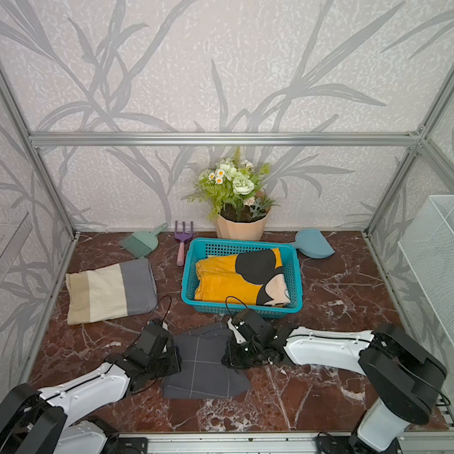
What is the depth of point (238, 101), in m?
0.905
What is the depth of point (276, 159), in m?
1.050
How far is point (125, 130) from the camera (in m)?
0.957
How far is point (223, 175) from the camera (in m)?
0.883
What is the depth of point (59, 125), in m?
0.946
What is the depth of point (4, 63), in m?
0.816
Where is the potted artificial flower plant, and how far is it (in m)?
(231, 195), 0.923 m
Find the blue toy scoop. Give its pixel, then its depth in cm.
(312, 243), 119.1 cm
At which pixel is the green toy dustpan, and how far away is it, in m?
(140, 244), 1.184 m
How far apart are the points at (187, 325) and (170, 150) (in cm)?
55.9
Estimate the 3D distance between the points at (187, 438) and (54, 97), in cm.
98.0
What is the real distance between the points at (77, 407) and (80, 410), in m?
0.018
